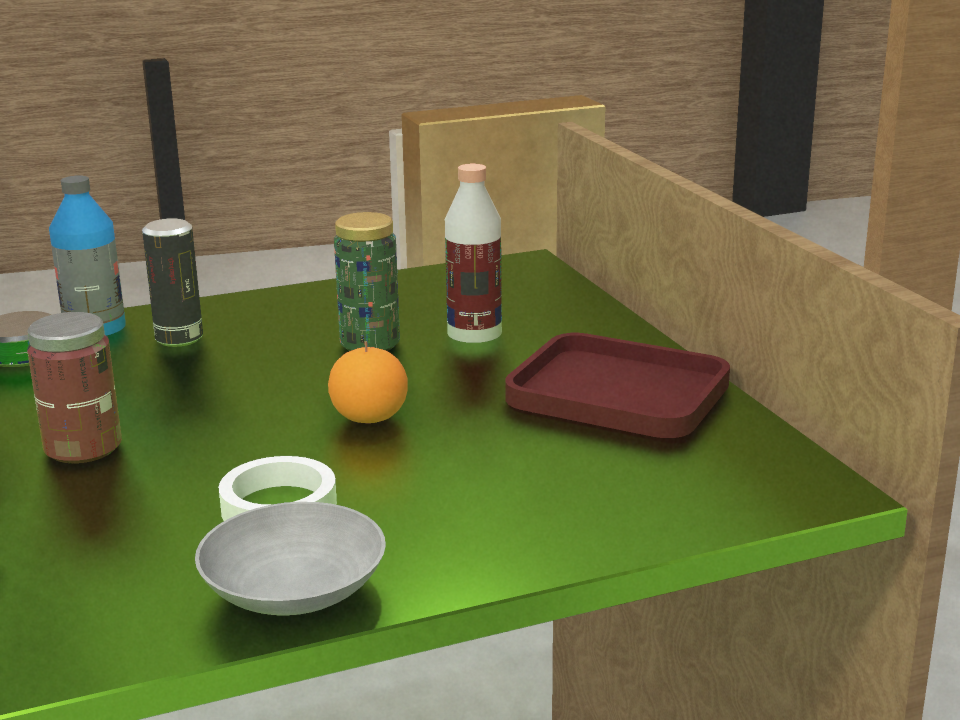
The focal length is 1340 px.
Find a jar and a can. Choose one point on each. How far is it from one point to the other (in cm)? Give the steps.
Jar: pixel (367, 281), depth ~ 141.5 cm
Can: pixel (173, 282), depth ~ 144.8 cm
Offset in the image plane ~ 21.3 cm
Depth offset = 144.8 - 141.5 = 3.3 cm
Straight-line distance = sqrt(offset in the image plane**2 + depth offset**2) = sqrt(21.3**2 + 3.3**2) = 21.6 cm
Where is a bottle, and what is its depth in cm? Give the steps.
Pixel: (473, 260)
Opposite edges: (471, 164), (474, 342)
Size in pixels = sqrt((474 - 471)**2 + (342 - 164)**2) = 178 px
True size ~ 19.7 cm
Distance from the camera = focal length * true size / size in pixels = 1340 * 19.7 / 178 = 148.3 cm
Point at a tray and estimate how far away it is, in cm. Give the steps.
Pixel: (619, 384)
Opposite edges: (517, 367), (716, 401)
Size in pixels = sqrt((716 - 517)**2 + (401 - 367)**2) = 202 px
True size ~ 20.3 cm
Distance from the camera = focal length * true size / size in pixels = 1340 * 20.3 / 202 = 134.7 cm
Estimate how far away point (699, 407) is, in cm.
127.7
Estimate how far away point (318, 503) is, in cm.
108.0
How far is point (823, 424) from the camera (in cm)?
126.5
